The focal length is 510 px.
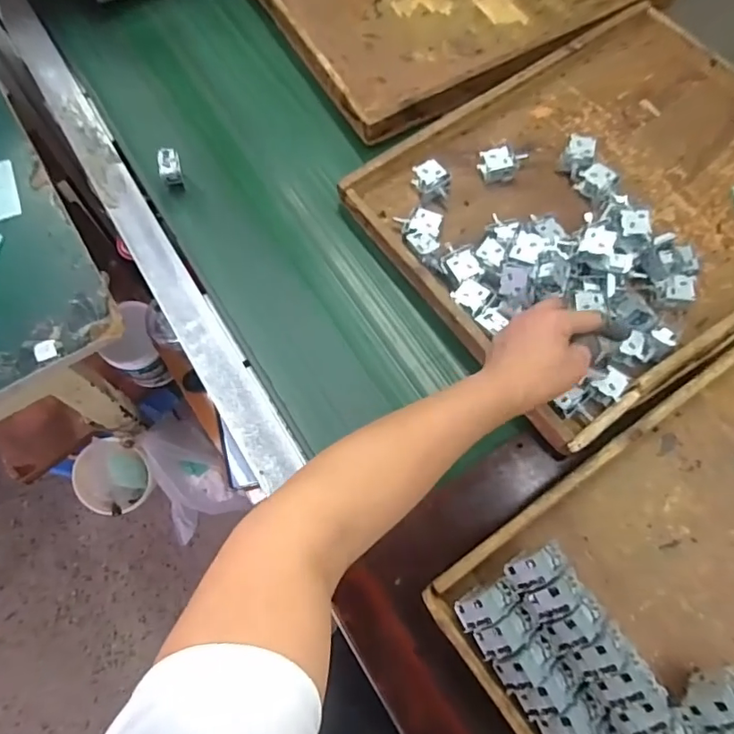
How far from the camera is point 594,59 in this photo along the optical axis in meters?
0.70

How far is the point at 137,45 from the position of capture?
0.73 meters

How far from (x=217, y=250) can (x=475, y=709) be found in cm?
54.6

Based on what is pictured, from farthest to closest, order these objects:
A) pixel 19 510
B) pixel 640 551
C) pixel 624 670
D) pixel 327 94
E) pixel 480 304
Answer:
pixel 19 510
pixel 327 94
pixel 480 304
pixel 640 551
pixel 624 670

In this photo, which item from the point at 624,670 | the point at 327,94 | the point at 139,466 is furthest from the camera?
the point at 139,466

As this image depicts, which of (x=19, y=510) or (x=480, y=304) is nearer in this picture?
(x=480, y=304)

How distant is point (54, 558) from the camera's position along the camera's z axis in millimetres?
1100

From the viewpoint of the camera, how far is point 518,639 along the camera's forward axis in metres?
0.41

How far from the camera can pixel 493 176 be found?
0.63m

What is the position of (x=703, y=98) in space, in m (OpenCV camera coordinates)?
(0.410, -0.328, 0.670)

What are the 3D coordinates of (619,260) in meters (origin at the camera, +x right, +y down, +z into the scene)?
(0.260, -0.109, 0.557)

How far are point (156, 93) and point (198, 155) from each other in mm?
124

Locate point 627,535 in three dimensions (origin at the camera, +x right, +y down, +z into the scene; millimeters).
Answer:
(235, 154, 479)

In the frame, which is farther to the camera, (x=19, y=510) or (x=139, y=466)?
(x=19, y=510)

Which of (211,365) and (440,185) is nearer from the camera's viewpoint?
(211,365)

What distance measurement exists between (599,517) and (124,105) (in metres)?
0.76

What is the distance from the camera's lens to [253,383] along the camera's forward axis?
1.834ft

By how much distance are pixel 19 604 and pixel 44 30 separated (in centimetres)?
109.0

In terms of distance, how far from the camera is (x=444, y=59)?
2.333ft

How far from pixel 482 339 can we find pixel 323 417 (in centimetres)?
18.5

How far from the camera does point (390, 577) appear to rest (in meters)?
0.48

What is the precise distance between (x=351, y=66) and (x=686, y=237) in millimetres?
463

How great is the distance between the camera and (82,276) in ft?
1.84
